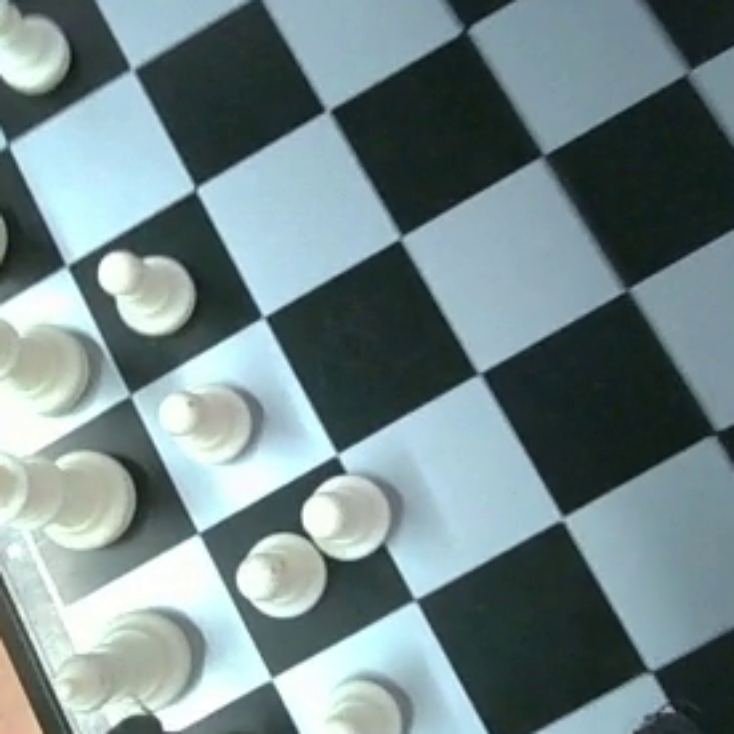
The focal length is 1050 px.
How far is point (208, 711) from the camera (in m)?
0.200
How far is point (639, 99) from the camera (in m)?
0.204
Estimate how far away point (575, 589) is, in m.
0.192
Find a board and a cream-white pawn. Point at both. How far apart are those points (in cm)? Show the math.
Board: at (551, 150), depth ≈ 20.5 cm
Cream-white pawn: at (78, 495), depth ≈ 19.5 cm
Offset across the image ≈ 11.2 cm
Depth offset = 20.5 - 19.5 = 1.0 cm
Straight-line distance = √(offset across the image² + depth offset²) = √(11.2² + 1.0²) = 11.2 cm
